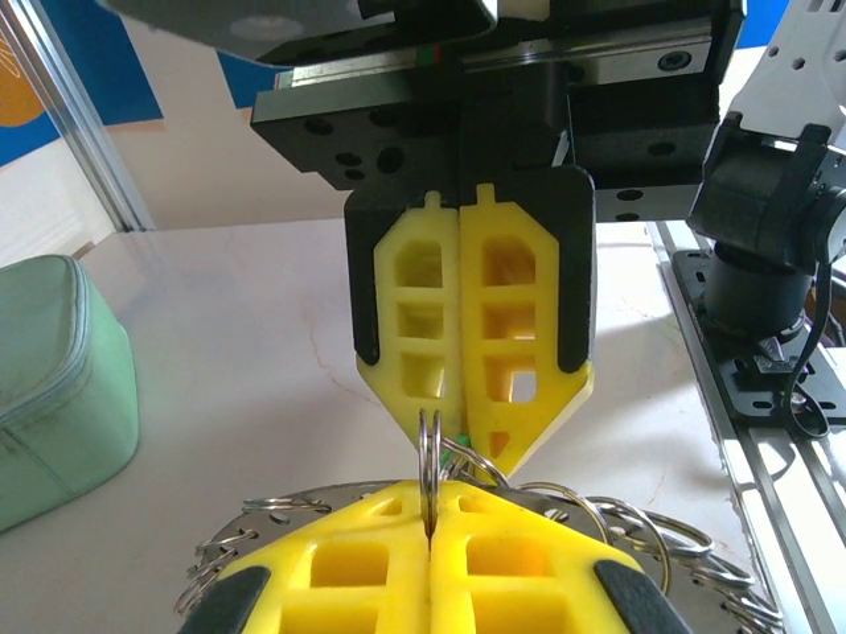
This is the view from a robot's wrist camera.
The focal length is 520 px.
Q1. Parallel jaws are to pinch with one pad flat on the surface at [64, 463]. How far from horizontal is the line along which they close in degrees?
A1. 1 deg

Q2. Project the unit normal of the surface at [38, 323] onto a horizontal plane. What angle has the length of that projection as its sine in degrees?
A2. 0 deg

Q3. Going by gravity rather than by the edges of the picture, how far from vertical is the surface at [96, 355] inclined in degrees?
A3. 2 deg

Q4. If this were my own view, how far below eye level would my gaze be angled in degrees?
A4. 37 deg

